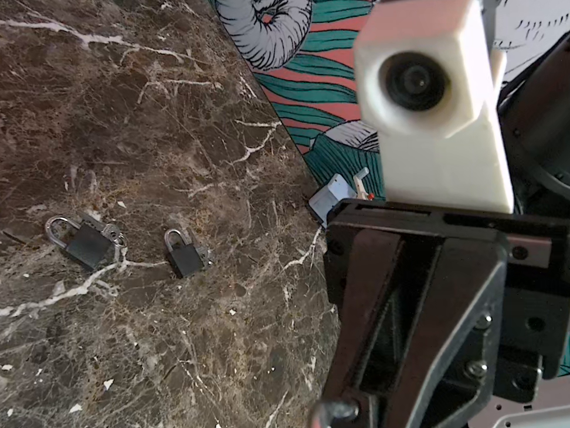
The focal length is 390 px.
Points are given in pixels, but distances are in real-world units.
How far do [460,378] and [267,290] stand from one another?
378 millimetres

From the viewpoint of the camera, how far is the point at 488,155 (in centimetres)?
13.1

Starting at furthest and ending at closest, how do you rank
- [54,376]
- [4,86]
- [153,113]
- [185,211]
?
[153,113] → [185,211] → [4,86] → [54,376]

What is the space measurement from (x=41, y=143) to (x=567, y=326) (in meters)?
0.424

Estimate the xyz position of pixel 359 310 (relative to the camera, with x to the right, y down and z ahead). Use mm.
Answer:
(26, 31, 129)

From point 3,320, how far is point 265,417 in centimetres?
25.3

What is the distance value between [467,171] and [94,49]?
47.0cm

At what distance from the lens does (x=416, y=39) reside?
103mm

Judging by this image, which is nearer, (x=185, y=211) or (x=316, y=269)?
(x=185, y=211)

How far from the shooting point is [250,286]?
1.606 ft

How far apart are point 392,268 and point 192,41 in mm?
576

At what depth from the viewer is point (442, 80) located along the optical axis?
0.108 meters

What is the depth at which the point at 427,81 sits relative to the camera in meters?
0.111

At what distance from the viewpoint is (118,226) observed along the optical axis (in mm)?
398

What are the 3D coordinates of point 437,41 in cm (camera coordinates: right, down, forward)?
(4.0, -4.1, 10.0)

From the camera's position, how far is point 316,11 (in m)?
0.697

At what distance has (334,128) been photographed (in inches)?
29.26

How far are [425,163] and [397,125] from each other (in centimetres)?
3.1

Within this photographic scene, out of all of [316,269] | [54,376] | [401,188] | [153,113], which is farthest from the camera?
[316,269]

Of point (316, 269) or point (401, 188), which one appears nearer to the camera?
point (401, 188)

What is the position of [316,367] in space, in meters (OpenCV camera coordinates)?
(0.043, 0.190, 0.505)

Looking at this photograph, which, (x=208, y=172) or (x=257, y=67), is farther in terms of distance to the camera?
(x=257, y=67)

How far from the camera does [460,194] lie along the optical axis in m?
0.149
